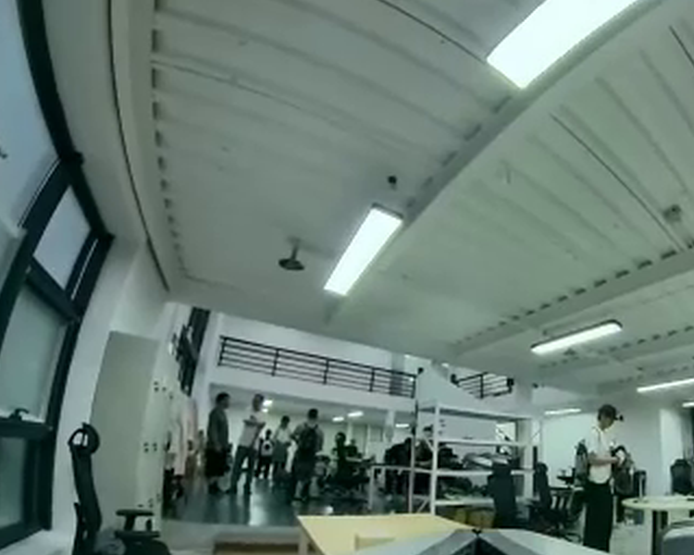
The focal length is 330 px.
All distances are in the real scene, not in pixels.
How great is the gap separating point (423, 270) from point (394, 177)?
112.5 cm

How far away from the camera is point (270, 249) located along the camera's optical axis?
3146 mm

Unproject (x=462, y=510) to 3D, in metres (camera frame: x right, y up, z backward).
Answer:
(1.224, -2.770, -3.106)

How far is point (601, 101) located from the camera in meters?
1.278

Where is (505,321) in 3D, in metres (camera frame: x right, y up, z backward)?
(1.829, -0.456, -3.536)

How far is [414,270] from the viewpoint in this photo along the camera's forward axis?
3.051 m

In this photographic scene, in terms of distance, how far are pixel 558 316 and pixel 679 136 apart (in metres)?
2.144

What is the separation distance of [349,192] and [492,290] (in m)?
1.692

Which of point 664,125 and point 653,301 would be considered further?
point 653,301

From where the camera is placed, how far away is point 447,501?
120.77 inches

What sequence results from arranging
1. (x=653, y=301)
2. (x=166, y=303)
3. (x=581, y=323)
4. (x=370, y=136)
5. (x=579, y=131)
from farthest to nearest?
1. (x=166, y=303)
2. (x=581, y=323)
3. (x=653, y=301)
4. (x=370, y=136)
5. (x=579, y=131)

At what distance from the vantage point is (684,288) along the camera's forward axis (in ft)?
6.724

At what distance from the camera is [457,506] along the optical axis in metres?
3.181

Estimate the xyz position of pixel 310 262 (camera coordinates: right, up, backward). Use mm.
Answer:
(-341, 142, -3246)

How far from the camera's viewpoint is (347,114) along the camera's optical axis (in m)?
1.819

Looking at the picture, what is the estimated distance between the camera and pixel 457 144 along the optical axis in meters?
1.789

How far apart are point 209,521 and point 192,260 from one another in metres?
2.707

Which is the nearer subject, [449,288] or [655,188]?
[655,188]

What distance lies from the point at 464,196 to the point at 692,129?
4.661ft

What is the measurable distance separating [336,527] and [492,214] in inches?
88.31

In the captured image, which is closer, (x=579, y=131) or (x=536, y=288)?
(x=579, y=131)

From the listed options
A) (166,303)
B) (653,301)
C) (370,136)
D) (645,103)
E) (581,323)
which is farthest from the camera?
(166,303)

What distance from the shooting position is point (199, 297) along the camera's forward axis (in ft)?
12.705
